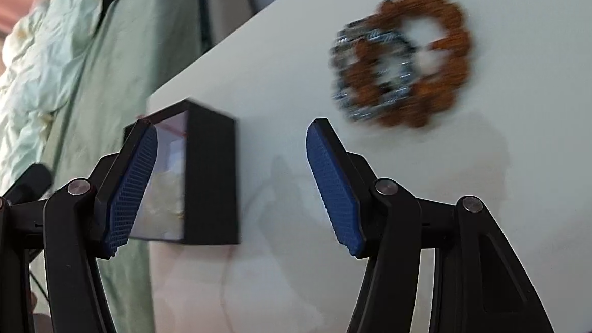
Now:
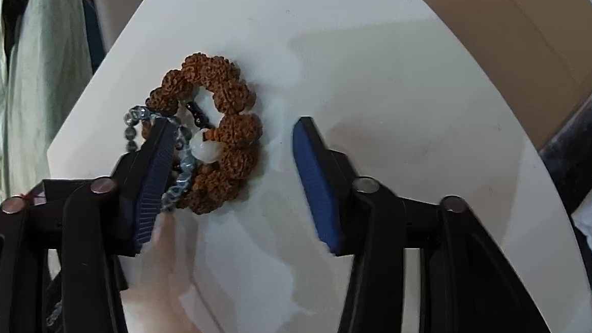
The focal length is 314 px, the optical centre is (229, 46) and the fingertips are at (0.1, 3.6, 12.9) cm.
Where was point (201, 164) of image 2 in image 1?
[423, 75]
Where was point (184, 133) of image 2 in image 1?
[408, 47]
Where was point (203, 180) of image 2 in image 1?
[430, 86]
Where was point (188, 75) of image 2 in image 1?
[409, 3]
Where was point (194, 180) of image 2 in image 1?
[417, 88]
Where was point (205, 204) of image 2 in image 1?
[426, 117]
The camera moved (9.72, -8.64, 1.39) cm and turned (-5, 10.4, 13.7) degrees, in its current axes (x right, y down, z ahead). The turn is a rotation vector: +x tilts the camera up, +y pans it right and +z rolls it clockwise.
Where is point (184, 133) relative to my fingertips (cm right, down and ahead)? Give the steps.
In image 1: (408, 47)
Lens distortion: too large to triangulate
Depth by eye ≈ 18.1 cm
Right of the camera ≈ -2.7 cm
Down from the camera ≈ 5.2 cm
From the fingertips = (right, down, depth) − fingertips = (-2.7, 5.2, 18.1) − (0.1, 3.6, 12.9) = (-2.8, 1.6, 5.2) cm
Would the fingertips close on that exact spot? no
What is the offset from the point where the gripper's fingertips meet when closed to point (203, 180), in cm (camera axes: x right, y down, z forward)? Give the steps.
In image 1: (430, 86)
Lens distortion: noticeable, but triangulation still works here
Without the rotation = (430, 86) rotated by (5, -10.4, -13.7) degrees = (358, 18)
Shift in y = 18 − 180 = -162 px
Pixels from centre = 18 − 46 = -28 px
Depth = (focal length × move down − pixels from centre × move ahead) ÷ shift = (314 × (-8.64) − (-28) × 1.39) ÷ (-162) = (-2712.96 − (-38.92)) ÷ (-162) = -2674.04 ÷ (-162) = 16.5 cm
Right of the camera ≈ -1.5 cm
Down from the camera ≈ 7.6 cm
From the fingertips = (right, down, depth) − fingertips = (-1.5, 7.6, 16.5) − (0.1, 3.6, 12.9) = (-1.6, 4.0, 3.6) cm
Would the fingertips close on that exact spot? no
